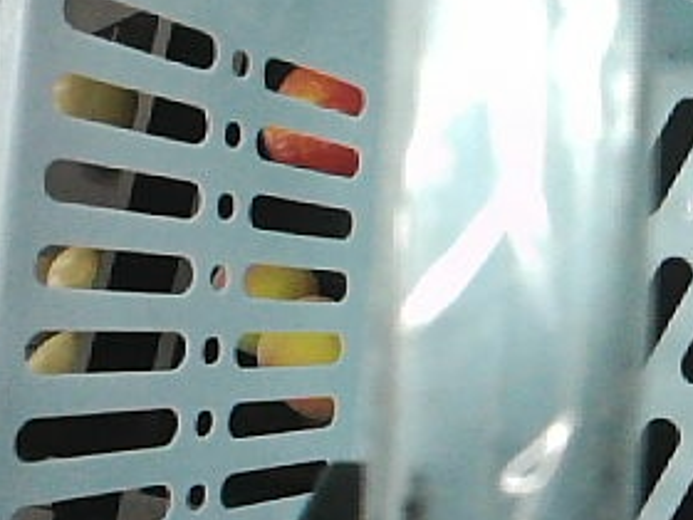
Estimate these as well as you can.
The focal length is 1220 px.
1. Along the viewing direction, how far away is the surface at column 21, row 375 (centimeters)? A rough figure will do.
24
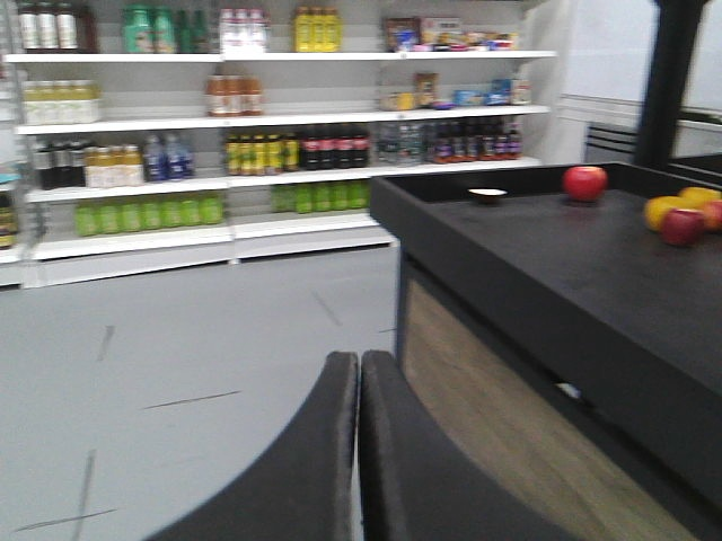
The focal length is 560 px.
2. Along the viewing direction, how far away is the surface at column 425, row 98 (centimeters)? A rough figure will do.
316
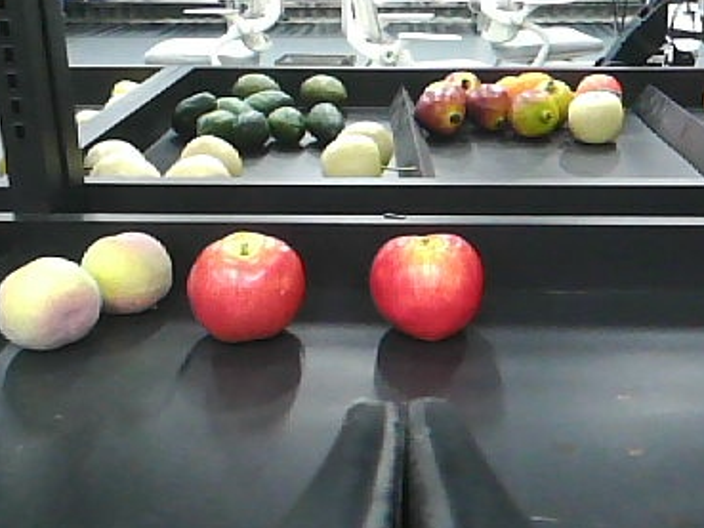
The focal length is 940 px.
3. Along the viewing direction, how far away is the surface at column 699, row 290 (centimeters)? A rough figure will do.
90
